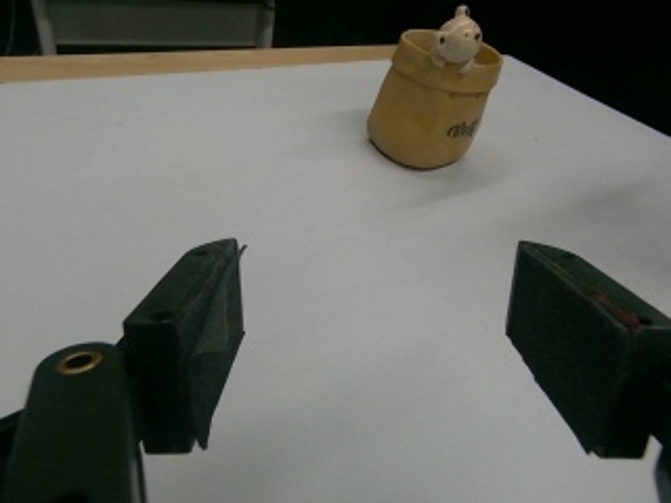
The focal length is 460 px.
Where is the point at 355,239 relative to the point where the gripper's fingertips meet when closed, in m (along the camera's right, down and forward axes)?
(0.003, -0.014, 0.147)

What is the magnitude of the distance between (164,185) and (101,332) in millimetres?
107

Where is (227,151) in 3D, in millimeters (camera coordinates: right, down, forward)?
(-72, -67, 304)

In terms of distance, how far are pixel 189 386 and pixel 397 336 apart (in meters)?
0.153

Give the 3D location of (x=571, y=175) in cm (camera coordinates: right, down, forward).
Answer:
(19.9, -6.4, 38.3)

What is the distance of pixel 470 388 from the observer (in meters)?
0.199

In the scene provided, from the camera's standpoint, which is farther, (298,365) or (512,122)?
(512,122)

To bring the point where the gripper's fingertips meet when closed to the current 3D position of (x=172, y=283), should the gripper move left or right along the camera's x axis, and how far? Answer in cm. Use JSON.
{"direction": "left", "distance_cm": 3.7}

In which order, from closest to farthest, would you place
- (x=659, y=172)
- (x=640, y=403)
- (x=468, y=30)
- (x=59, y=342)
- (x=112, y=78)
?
(x=640, y=403), (x=59, y=342), (x=468, y=30), (x=112, y=78), (x=659, y=172)

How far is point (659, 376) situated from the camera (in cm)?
6.9

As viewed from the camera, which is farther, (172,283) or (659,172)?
(659,172)

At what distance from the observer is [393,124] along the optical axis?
12.71 inches

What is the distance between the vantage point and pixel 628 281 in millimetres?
285

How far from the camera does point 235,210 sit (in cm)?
26.0

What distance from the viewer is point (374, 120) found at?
1.102 feet

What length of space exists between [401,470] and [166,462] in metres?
0.082

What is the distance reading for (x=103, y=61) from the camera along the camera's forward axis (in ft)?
1.368

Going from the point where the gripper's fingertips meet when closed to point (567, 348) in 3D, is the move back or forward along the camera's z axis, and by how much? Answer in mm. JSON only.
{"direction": "back", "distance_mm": 32}

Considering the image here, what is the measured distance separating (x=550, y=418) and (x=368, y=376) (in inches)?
3.20

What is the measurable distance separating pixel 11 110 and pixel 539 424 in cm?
35.2

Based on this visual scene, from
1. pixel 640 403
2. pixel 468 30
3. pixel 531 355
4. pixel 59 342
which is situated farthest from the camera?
pixel 468 30

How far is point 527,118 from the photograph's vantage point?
0.465 metres

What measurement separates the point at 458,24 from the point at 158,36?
1.549 meters

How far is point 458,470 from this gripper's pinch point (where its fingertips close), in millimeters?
101

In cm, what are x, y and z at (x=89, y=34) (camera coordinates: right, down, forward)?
(-79.4, -69.9, 145.0)

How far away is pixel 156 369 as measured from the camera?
0.068 meters

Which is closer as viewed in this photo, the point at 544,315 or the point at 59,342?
the point at 544,315
